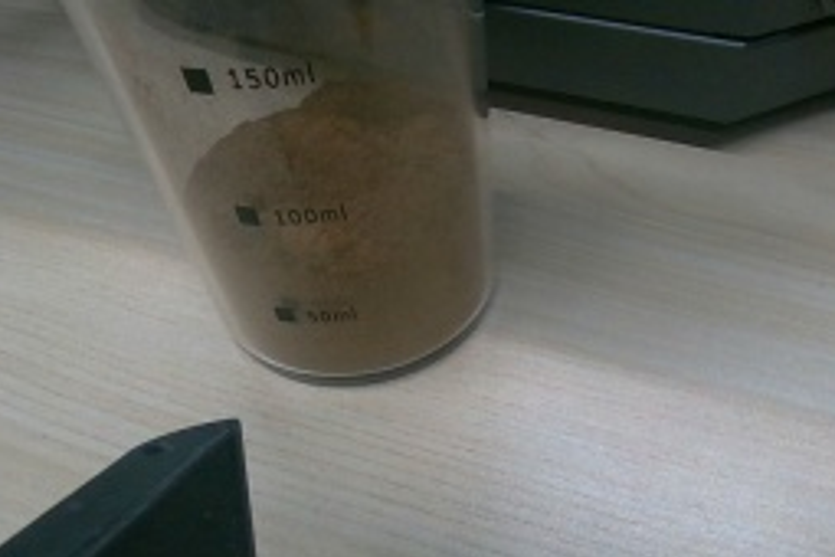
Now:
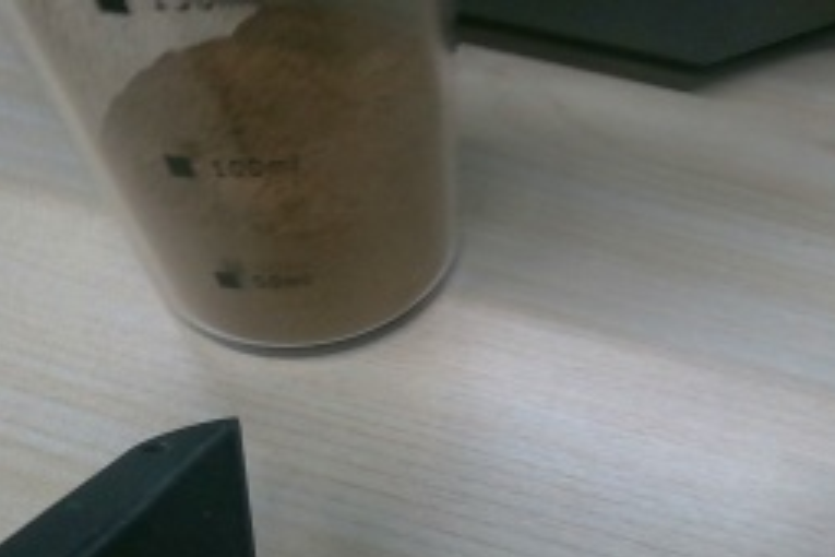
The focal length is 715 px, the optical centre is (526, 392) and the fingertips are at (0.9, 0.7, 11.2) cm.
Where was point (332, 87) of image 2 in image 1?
[381, 149]
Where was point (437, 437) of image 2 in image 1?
[466, 459]
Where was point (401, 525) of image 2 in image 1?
[430, 537]
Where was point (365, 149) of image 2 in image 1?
[406, 201]
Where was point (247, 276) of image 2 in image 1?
[301, 311]
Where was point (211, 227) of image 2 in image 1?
[272, 268]
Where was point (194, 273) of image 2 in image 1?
[256, 308]
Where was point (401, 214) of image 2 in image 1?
[432, 252]
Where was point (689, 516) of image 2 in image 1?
[698, 535]
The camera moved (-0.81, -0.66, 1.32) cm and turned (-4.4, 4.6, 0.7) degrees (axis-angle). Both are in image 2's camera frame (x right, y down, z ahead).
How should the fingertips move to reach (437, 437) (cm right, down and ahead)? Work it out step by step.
Match in image 1: (466, 459)
Lens distortion: small
Without the rotation = (466, 459) rotated by (4.4, -4.6, -0.7) degrees = (409, 405)
Parallax in y = 405 - 437 = -32 px
Pixels from centre = 405 - 392 = 13 px
Depth = (focal length * move down - pixels from centre * move ahead) / parallax = (715 * (-0.66) - 13 * 1.32) / (-32) = (-471.9 - 17.16) / (-32) = -489.06 / (-32) = 15.3 cm
Right of the camera = (x - centre x) * depth / focal length = (437 - 526) * 15.3 / 715 = -1.9 cm
Down from the camera = (y - centre y) * depth / focal length = (437 - 392) * 15.3 / 715 = 1.0 cm
From the fingertips = (right, down, depth) - fingertips = (-1.9, 1.0, 15.3) - (0.9, 0.7, 11.2) = (-2.8, 0.3, 4.1) cm
Between the fingers? no
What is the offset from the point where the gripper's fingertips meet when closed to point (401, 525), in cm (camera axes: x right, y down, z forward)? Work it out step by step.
Match in image 1: (430, 537)
Lens distortion: small
Without the rotation = (430, 537) rotated by (4.4, -4.6, -0.7) degrees = (374, 484)
Parallax in y = 484 - 525 = -41 px
Pixels from centre = 484 - 392 = 92 px
Depth = (focal length * move down - pixels from centre * move ahead) / parallax = (715 * (-0.66) - 92 * 1.32) / (-41) = (-471.9 - 121.44) / (-41) = -593.34 / (-41) = 14.5 cm
Right of the camera = (x - centre x) * depth / focal length = (401 - 526) * 14.5 / 715 = -2.5 cm
Down from the camera = (y - centre y) * depth / focal length = (525 - 392) * 14.5 / 715 = 2.7 cm
From the fingertips = (right, down, depth) - fingertips = (-2.5, 2.7, 14.5) - (0.9, 0.7, 11.2) = (-3.4, 2.0, 3.3) cm
Between the fingers? no
